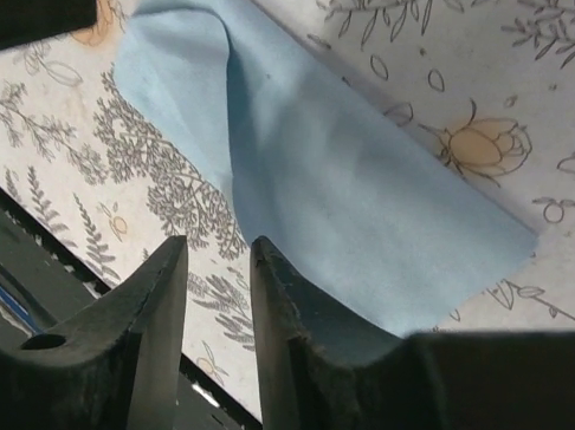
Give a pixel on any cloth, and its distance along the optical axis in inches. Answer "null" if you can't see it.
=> (328, 141), 6 in
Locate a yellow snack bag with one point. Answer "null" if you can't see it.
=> null
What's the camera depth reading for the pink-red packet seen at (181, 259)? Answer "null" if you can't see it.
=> null
